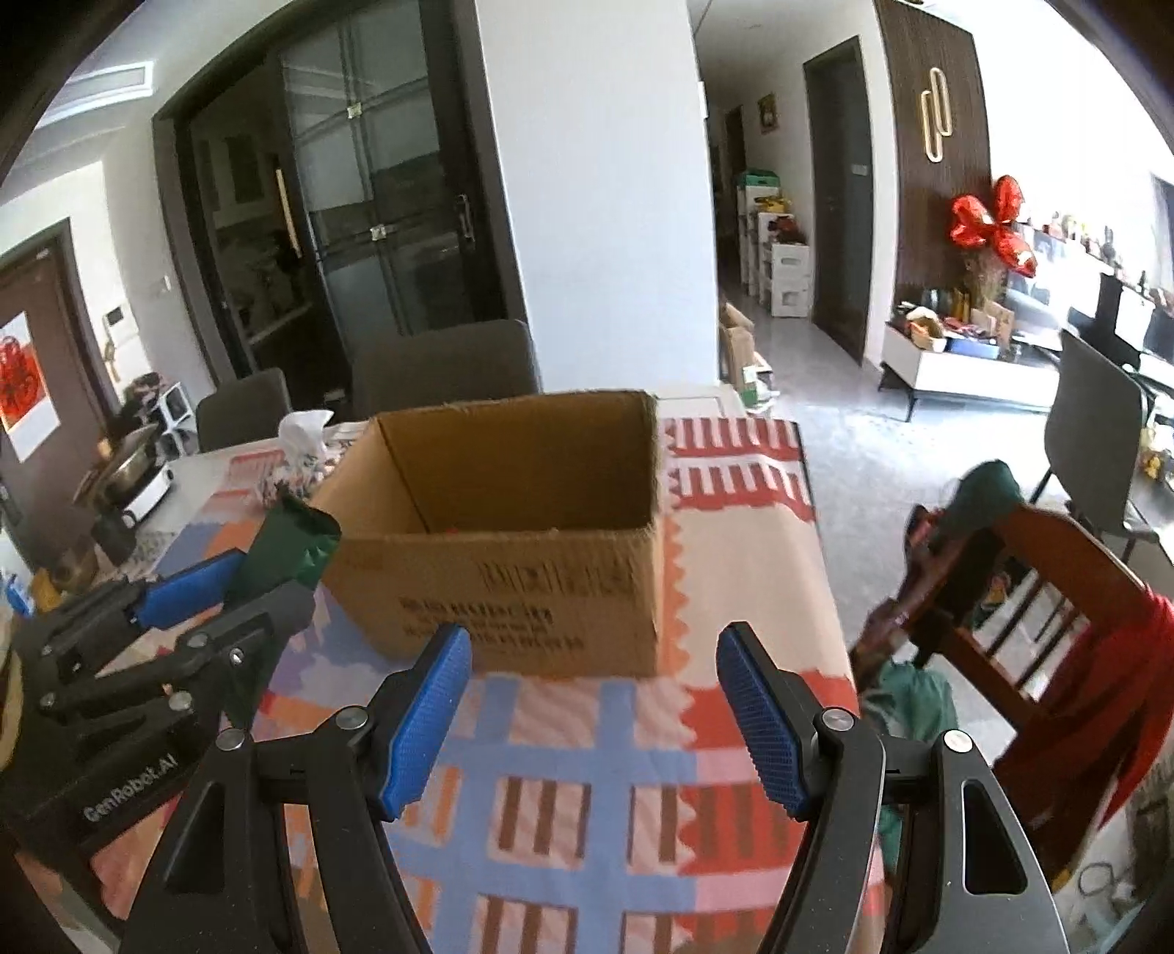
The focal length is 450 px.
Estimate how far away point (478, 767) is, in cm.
26.4
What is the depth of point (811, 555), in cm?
38.0
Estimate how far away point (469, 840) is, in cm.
22.2
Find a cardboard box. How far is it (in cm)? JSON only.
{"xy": [507, 521], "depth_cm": 41.3}
